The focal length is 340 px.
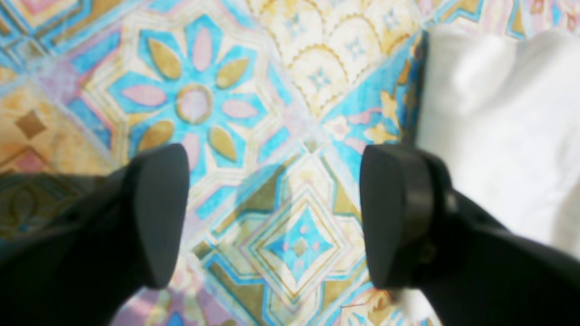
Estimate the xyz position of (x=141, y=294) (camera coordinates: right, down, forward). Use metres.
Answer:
(-0.066, 0.059, 0.146)

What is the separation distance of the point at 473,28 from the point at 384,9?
0.238ft

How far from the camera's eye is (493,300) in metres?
0.067

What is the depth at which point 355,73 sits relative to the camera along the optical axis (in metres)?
0.186

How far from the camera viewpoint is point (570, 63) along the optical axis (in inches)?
7.28

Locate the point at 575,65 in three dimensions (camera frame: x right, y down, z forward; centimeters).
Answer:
(15.3, -5.2, 18.6)

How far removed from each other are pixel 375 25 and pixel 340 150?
71 mm

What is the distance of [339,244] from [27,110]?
0.154 metres

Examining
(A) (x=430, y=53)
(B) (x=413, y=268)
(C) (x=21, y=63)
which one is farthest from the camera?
(A) (x=430, y=53)

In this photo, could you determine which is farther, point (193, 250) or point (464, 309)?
point (193, 250)

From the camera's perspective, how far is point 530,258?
0.060m

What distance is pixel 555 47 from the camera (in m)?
0.184

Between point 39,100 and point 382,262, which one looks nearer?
point 382,262

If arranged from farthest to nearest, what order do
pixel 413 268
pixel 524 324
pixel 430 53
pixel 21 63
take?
pixel 430 53 → pixel 21 63 → pixel 413 268 → pixel 524 324

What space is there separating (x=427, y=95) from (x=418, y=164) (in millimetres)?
121

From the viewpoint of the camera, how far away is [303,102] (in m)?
0.174

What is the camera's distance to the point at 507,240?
6.4cm

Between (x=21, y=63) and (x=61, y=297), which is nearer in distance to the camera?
(x=61, y=297)

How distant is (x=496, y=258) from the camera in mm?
66

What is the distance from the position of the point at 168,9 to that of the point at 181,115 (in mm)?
43

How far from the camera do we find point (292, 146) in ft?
0.566

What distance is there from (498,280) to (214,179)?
0.120 metres

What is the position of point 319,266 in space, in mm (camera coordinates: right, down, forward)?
(16, 57, 182)
